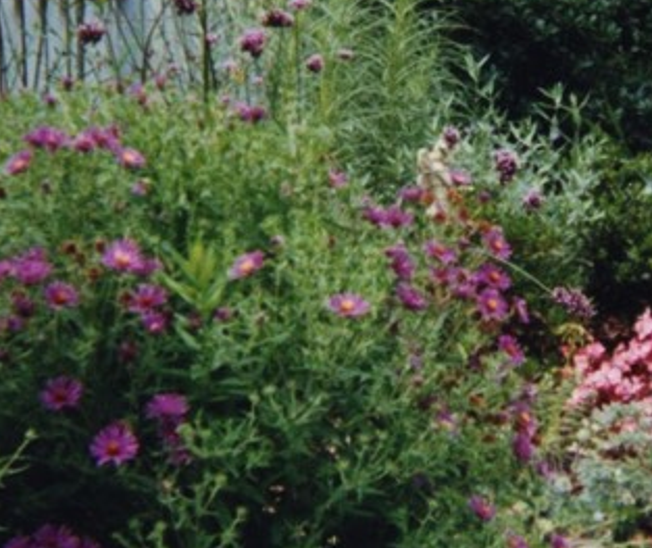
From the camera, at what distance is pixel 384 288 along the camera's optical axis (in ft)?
7.64

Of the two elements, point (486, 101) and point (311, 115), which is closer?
point (311, 115)

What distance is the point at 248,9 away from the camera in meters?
4.90

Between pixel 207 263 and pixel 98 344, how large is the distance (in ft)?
0.64

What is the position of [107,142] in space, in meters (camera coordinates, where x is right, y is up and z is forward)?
(-0.32, 0.19, 2.37)

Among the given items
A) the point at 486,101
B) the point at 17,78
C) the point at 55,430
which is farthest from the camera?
the point at 486,101

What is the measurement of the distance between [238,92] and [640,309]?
1.39m

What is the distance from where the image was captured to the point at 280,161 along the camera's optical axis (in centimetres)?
249

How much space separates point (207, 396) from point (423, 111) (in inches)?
111

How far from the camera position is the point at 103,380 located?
86.2 inches

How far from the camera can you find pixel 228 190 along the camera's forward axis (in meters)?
2.41

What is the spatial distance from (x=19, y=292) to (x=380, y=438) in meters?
0.53

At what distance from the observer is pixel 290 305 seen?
7.28ft

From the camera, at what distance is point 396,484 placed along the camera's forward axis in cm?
219

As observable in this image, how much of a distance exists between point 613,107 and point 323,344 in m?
4.28

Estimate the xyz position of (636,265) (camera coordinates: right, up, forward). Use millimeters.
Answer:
(921, 23, 4664)

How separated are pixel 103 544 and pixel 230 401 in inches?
10.3

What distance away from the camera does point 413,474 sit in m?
2.18

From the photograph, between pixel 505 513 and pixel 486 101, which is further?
pixel 486 101

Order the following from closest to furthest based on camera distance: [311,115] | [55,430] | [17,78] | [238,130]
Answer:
[55,430], [238,130], [311,115], [17,78]

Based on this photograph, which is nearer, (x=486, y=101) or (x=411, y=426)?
(x=411, y=426)

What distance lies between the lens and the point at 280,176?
246 cm

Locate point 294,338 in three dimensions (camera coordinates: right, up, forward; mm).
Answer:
(-42, -88, 2191)
